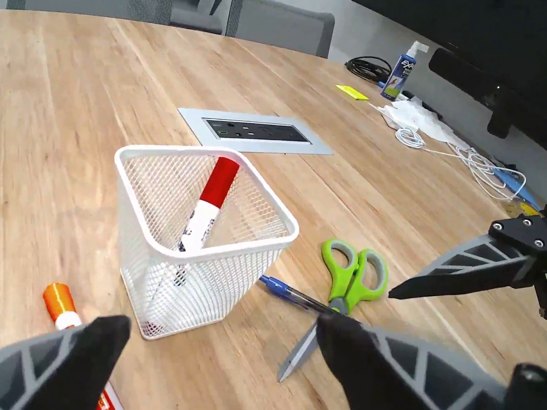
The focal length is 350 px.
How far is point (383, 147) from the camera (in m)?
0.71
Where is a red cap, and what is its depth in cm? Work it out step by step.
Position in the image: (217, 186)
Edges: (209, 203), (230, 159)
Span in the image = sqrt((230 - 209)^2 + (203 - 159)^2) = 49 px
True span ≈ 3.5 cm
Depth = focal length * true span / span in the image = 350 * 3.5 / 49 = 25.0 cm
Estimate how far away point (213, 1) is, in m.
2.22
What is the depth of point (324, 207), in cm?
45.8
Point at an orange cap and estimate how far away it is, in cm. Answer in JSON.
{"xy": [57, 297], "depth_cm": 23.5}
